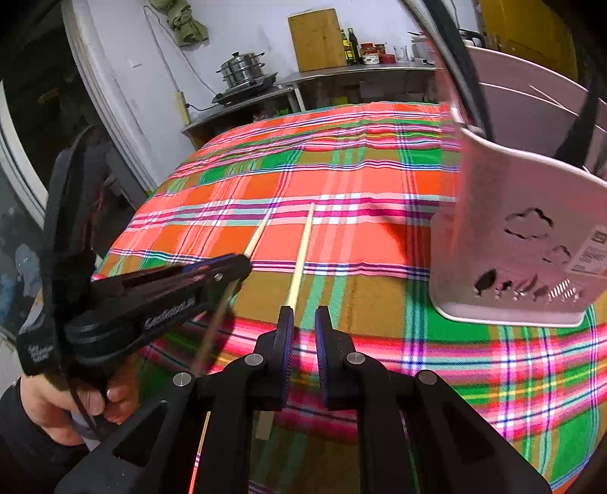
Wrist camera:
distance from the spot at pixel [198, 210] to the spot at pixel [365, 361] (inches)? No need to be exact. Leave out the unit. 11
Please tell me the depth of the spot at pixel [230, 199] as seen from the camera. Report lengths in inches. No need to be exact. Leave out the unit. 11
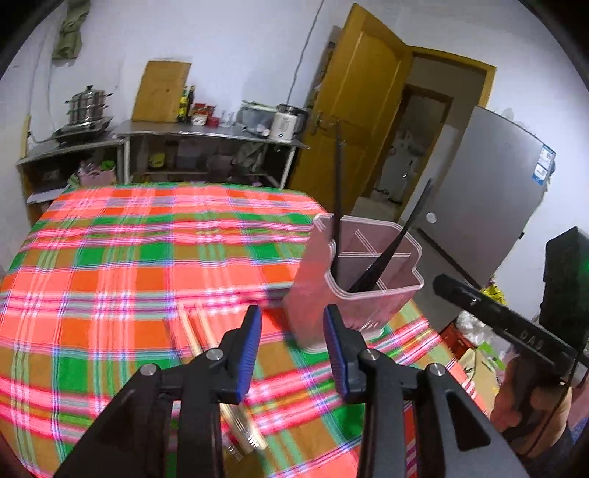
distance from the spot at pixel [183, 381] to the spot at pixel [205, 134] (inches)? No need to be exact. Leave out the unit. 49
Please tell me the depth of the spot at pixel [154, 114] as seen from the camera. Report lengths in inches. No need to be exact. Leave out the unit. 41
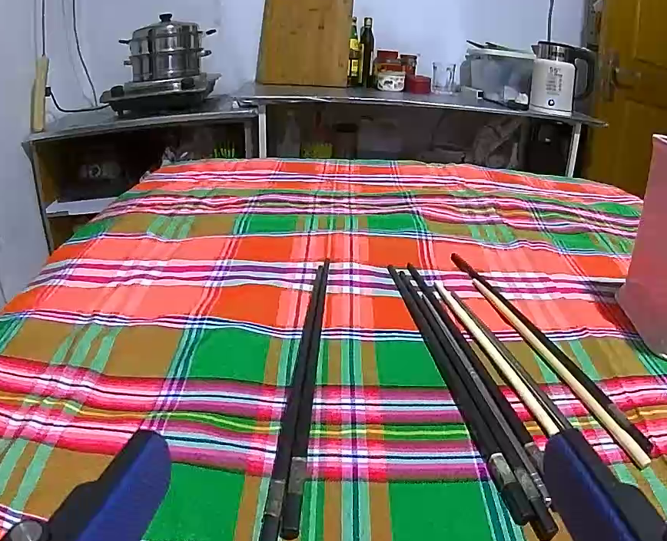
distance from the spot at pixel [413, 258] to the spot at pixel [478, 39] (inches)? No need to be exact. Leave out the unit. 63
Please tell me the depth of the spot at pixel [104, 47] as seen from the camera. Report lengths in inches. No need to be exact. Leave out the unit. 60
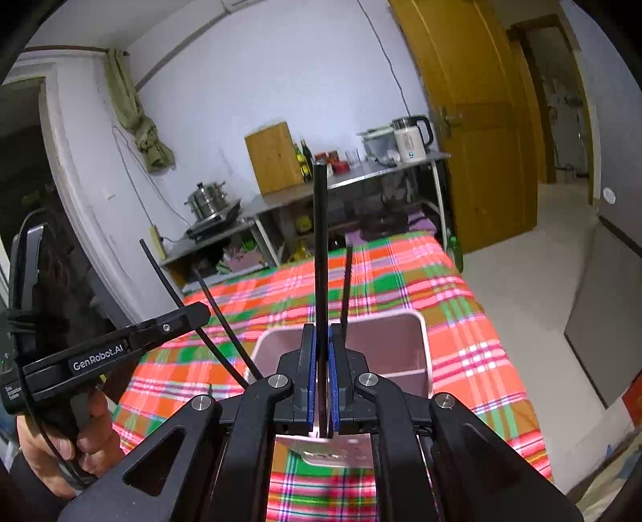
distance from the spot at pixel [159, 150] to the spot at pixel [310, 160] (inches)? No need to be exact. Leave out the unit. 44
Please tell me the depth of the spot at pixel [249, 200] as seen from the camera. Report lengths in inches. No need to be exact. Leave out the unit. 66
